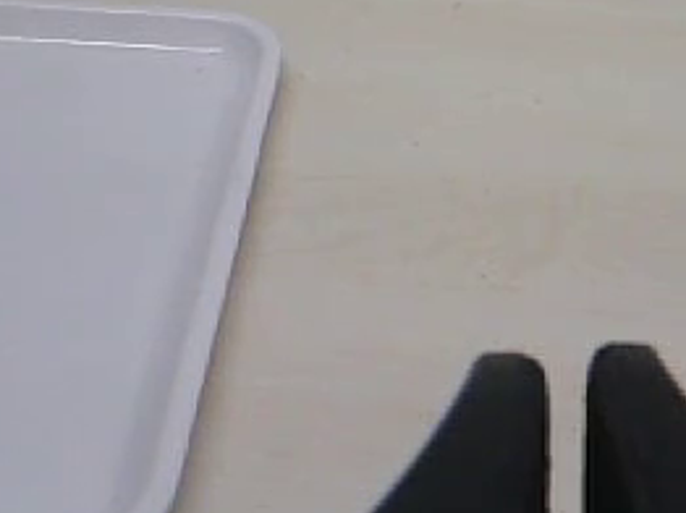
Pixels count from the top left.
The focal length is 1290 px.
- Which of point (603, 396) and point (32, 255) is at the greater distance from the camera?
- Point (32, 255).
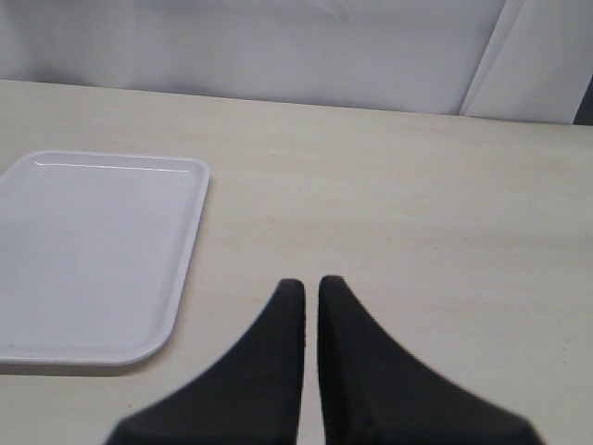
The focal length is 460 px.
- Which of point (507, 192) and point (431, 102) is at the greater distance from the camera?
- Point (431, 102).
